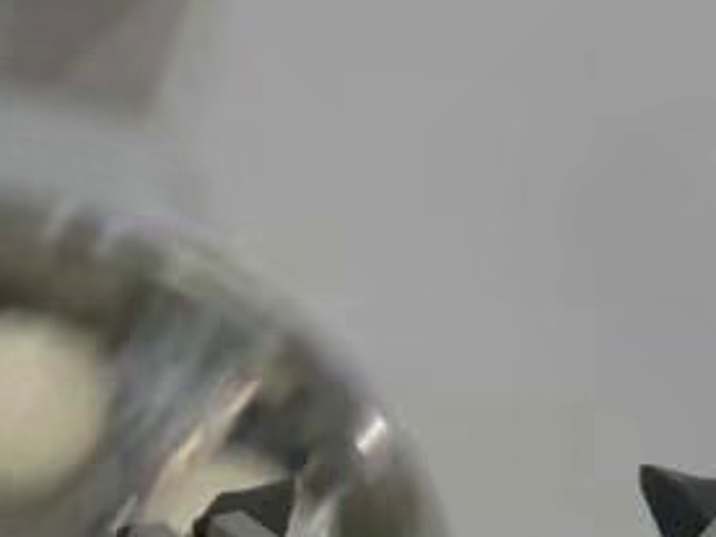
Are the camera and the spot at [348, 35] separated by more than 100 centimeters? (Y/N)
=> N
